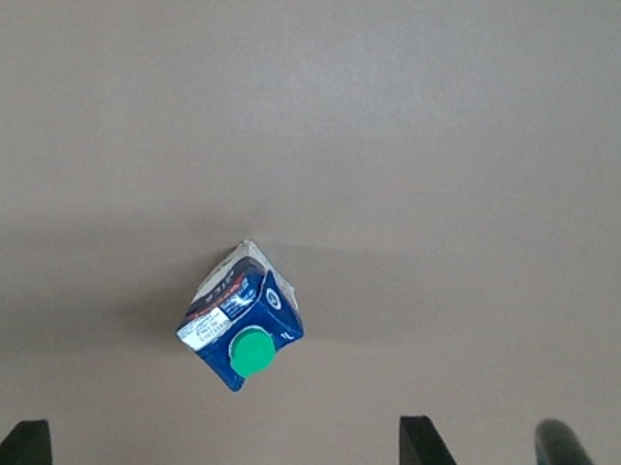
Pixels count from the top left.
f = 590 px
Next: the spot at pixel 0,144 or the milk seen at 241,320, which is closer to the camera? milk seen at 241,320
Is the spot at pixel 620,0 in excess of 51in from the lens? no
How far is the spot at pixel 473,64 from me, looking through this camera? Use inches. 24.5
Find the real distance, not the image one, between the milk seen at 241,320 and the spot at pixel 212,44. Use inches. 12.0
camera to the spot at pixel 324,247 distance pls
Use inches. 25.1
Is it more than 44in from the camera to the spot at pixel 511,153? no
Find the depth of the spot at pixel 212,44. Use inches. 23.3
